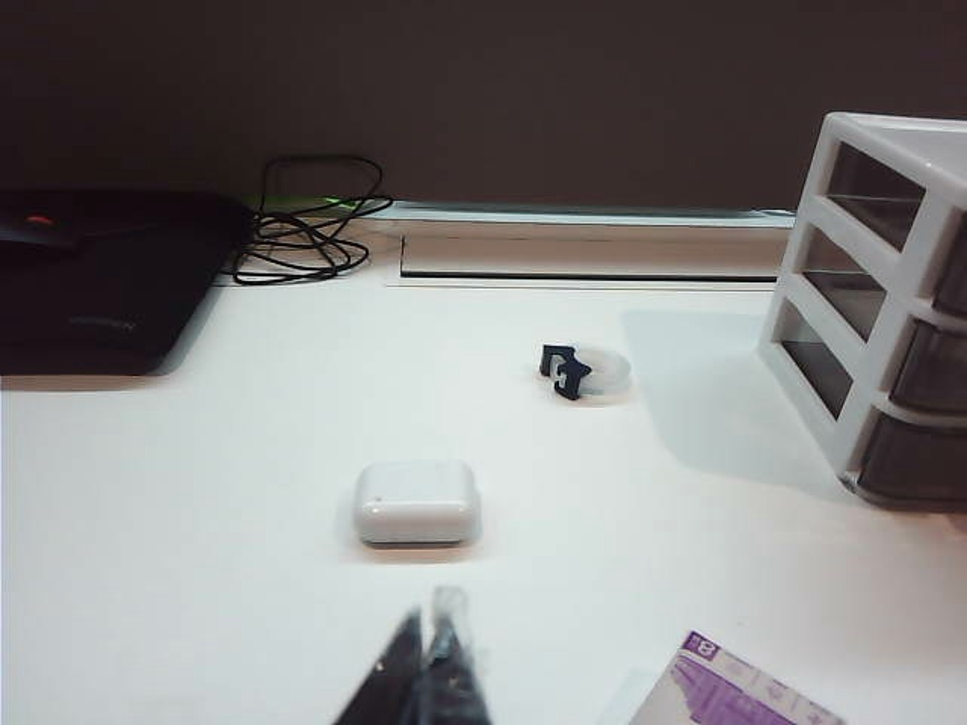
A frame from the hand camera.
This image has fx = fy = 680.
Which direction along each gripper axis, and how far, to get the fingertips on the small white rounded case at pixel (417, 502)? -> left by 27 mm, down by 122 mm and forward by 172 mm
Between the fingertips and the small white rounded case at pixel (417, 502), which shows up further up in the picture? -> the small white rounded case at pixel (417, 502)
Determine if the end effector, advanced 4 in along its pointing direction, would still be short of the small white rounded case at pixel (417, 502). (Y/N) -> Y
